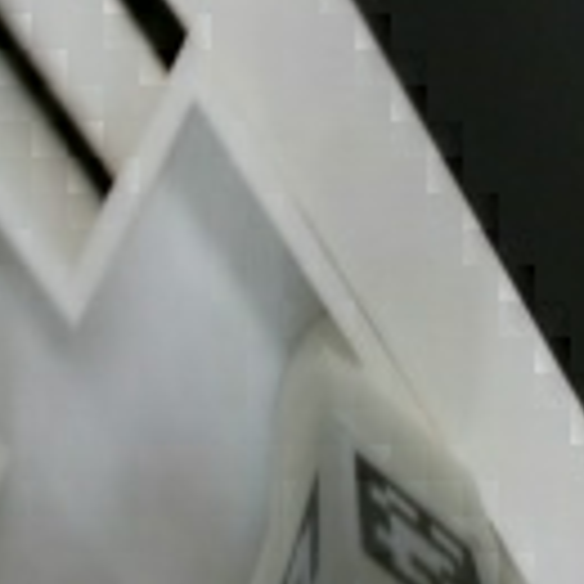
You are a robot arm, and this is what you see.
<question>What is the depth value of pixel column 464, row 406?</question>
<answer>0.13 m.</answer>
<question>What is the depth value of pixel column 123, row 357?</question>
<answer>0.15 m.</answer>
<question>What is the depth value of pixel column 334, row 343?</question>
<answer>0.14 m.</answer>
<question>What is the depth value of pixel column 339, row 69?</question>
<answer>0.12 m.</answer>
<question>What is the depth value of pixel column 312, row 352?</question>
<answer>0.14 m.</answer>
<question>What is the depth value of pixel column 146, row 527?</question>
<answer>0.16 m.</answer>
